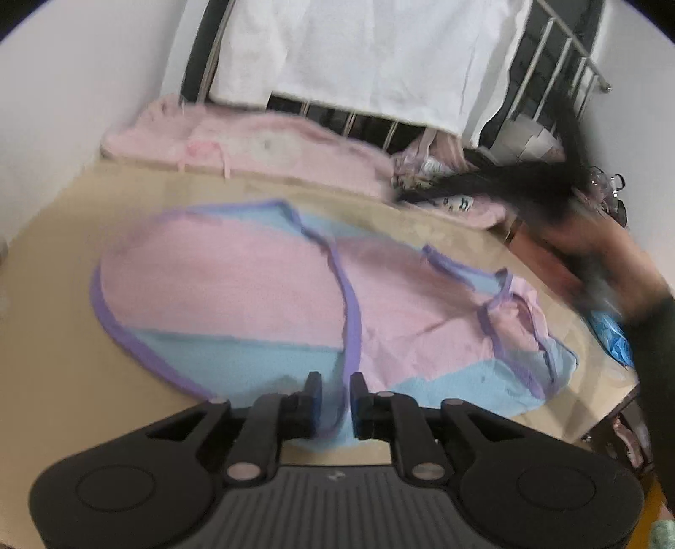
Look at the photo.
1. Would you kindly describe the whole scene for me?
A pink and light blue piece of fabric with purple trim is spread on a pale tan surface, in front of a black two-fingered gripper at the bottom of the view. On the right, a person's blurred hand holds a dark object, and a few other items sit near the edge of the surface. Behind them are more pink fabric, a white cloth hanging over metal rails, and pale walls.
2. Is distance camera to the pink cloth at pixel (253,144) smaller than 10 inches?
No.
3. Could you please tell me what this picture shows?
A pink and light blue garment or cloth with purple edging lies on a pale tan surface, with a black gripper in the foreground and a blurred hand holding a dark object on the right.
4. If you stretched a string from the pink cloth at pixel (253,144) straight to the hanging white sheet at pixel (363,55), how long would it be? A rough figure will do.
15 inches.
5. Which one is more in the foreground, pixel (556,432) or the hanging white sheet at pixel (363,55)?
Pixel (556,432).
